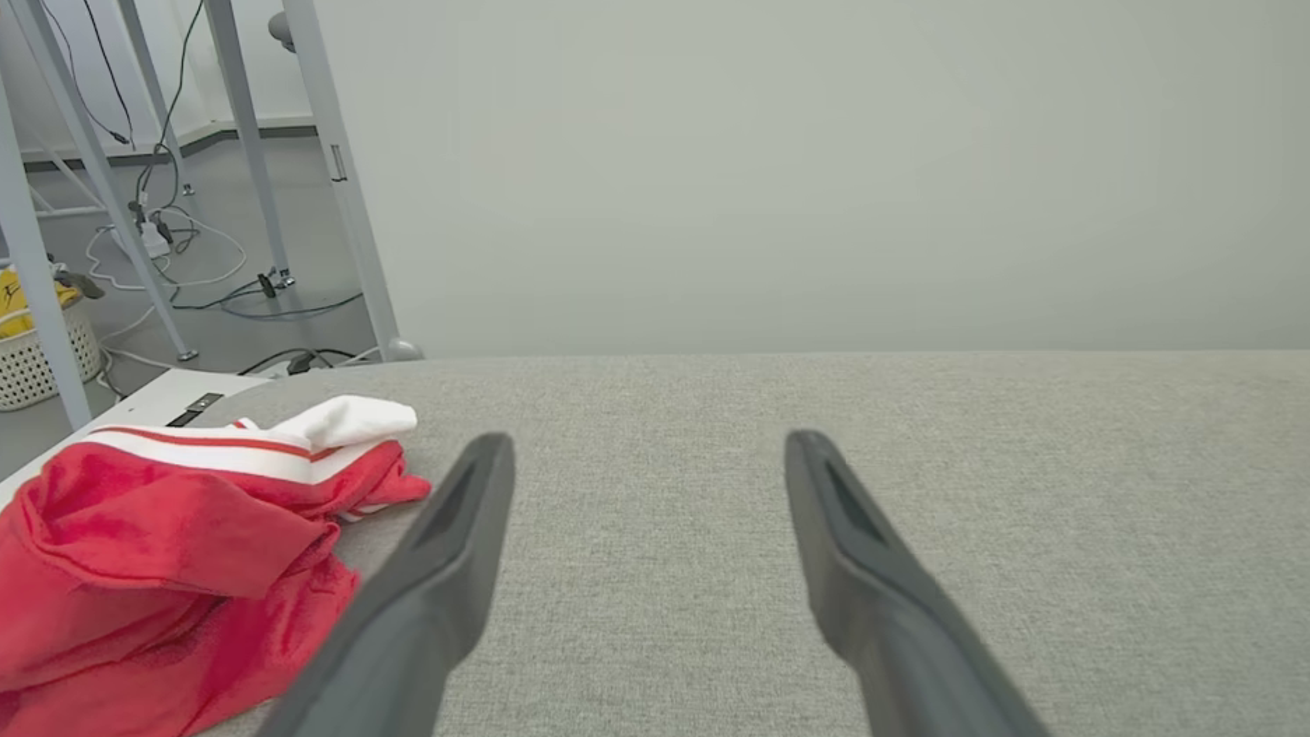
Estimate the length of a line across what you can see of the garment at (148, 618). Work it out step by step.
Actual span ≈ 11.3 cm
Edges: (52, 452), (211, 727)
Span in pixels = sqrt((211 - 52)^2 + (727 - 452)^2) = 318 px
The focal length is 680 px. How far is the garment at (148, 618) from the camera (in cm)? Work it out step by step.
Depth = focal length * actual span / span in pixels = 680 * 11.3 / 318 = 24.2 cm
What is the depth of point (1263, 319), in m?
0.64
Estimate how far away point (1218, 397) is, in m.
0.39
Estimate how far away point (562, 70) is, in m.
0.58
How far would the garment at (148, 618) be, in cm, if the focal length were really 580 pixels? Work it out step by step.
Depth = focal length * actual span / span in pixels = 580 * 11.3 / 318 = 20.6 cm
